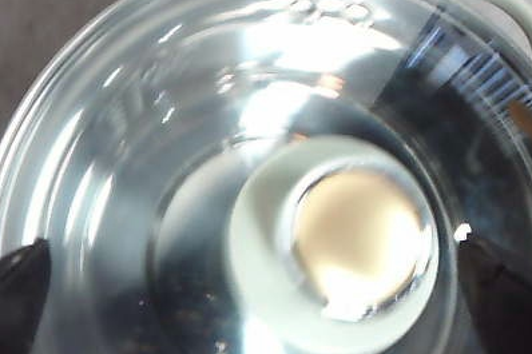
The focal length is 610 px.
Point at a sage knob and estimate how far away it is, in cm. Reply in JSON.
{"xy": [337, 241], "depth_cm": 17.8}
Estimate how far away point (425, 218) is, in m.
0.18
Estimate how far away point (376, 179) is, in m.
0.18
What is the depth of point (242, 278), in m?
0.20
